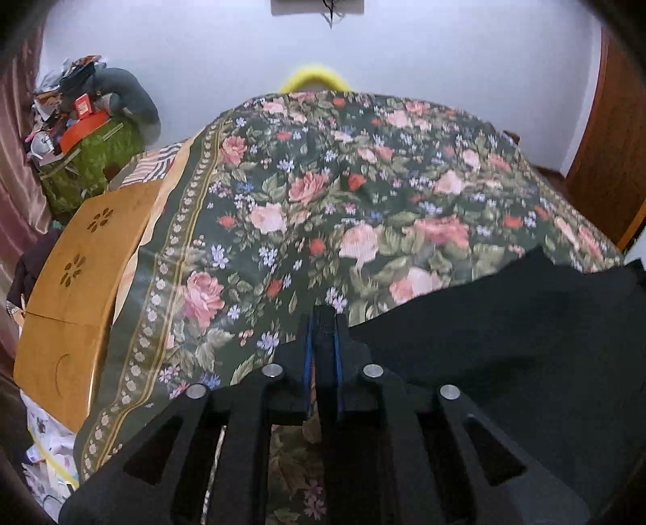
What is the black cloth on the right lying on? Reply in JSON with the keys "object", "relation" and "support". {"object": "black cloth", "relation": "on", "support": "floral bedspread"}
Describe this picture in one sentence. A black gripper reaches over a bed with a dark green floral cover, with a black cloth on the right, a wooden board on the left and a pile of belongings in the far left corner.
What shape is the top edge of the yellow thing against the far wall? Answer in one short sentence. Its top edge is a rounded arch.
what is distance between the spot at pixel [386, 189] and the spot located at [505, 343]
I need it in centimetres. 25.0 centimeters
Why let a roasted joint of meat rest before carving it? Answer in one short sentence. Resting helps the meat hold on to its juices when it is cut.
